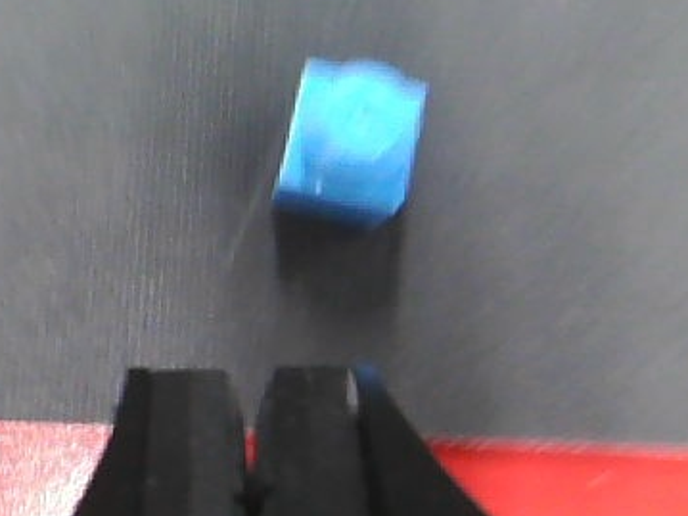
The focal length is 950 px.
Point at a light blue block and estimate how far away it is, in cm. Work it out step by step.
Pixel: (357, 117)
Opposite edges: (290, 126), (414, 153)
Apparent size = √((414 − 290)² + (153 − 126)²) = 127 px
True size ≈ 3.2 cm
Distance from the camera = focal length × true size / apparent size = 950 × 3.2 / 127 = 23.9 cm
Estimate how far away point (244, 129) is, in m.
0.276
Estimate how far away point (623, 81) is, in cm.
27.8
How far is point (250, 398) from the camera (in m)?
0.254
